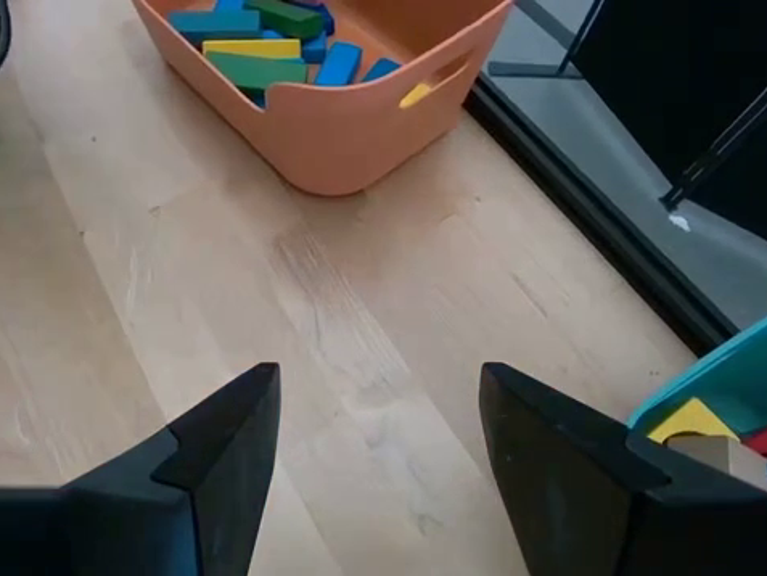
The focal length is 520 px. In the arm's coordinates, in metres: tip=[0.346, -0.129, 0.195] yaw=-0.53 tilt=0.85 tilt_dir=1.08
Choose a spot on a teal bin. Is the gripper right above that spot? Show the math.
Teal bin: at (762, 403)
Going straight down, the gripper lands at: (369, 499)
Offset right in the image ≈ 0.215 m
Offset up in the image ≈ 0.045 m
Image right, in the arm's axes = (cos(yaw), sin(yaw)) = (cos(-0.53), sin(-0.53)) = (0.863, -0.506)
Image up, in the arm's axes = (-sin(yaw), cos(yaw)) = (0.506, 0.863)
Move = offset right × image right + offset up × image up = 0.215 × (0.863, -0.506) + 0.045 × (0.506, 0.863) = (0.208, -0.070) m
Goal = tip + move = (0.346, -0.129) + (0.208, -0.070) = (0.554, -0.199) m
Length of the move = √(0.208² + (-0.070)²) = 0.219 m
Lined up (within 0.02 m)? 0.219 ≥ 0.02, so no
